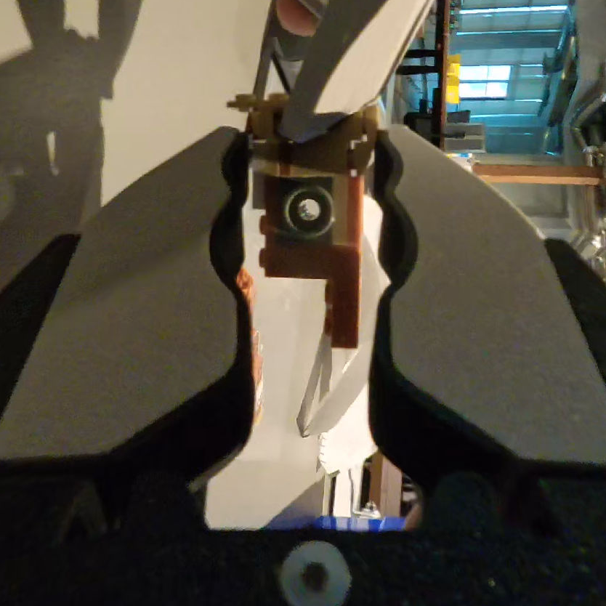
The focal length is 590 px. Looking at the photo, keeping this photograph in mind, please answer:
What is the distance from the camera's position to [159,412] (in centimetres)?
7.1

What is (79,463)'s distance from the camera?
0.068m

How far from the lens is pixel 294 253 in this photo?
5.46 inches

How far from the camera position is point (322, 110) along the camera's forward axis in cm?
11.9

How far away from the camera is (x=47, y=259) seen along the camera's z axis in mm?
89

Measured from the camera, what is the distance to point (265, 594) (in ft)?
0.182
